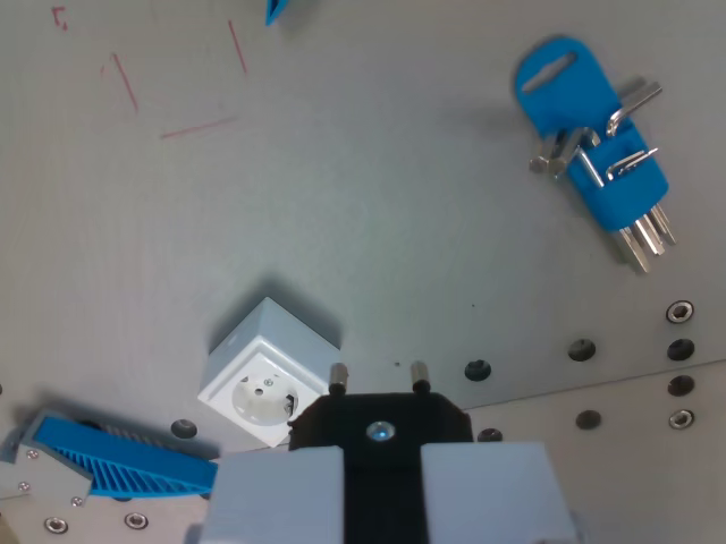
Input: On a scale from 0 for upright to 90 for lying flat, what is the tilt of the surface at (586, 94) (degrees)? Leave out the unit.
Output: 83
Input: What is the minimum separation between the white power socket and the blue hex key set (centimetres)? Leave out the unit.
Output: 16.9
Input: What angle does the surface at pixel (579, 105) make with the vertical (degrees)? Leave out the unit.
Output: 83
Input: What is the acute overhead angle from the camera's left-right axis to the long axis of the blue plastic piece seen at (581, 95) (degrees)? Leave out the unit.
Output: 54
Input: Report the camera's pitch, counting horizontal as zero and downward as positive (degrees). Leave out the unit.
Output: 63
